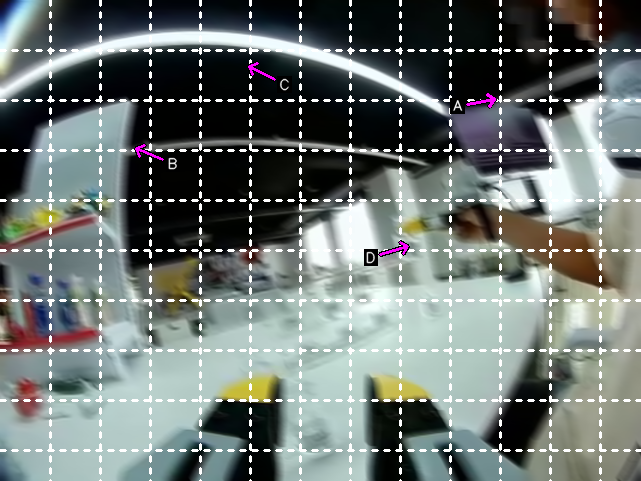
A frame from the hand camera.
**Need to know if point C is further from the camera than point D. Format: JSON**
{"value": true}

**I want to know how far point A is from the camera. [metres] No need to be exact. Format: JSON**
{"value_m": 2.8}

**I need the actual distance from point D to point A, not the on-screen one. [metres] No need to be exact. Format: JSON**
{"value_m": 4.2}

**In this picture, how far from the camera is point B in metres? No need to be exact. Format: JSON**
{"value_m": 2.1}

